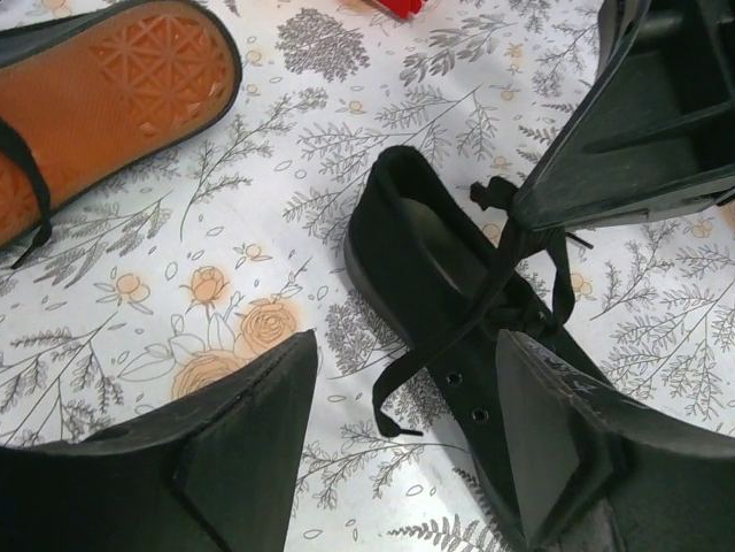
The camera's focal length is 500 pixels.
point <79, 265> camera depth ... 10 in
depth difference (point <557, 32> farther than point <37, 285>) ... 4 in
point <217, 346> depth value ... 10 in
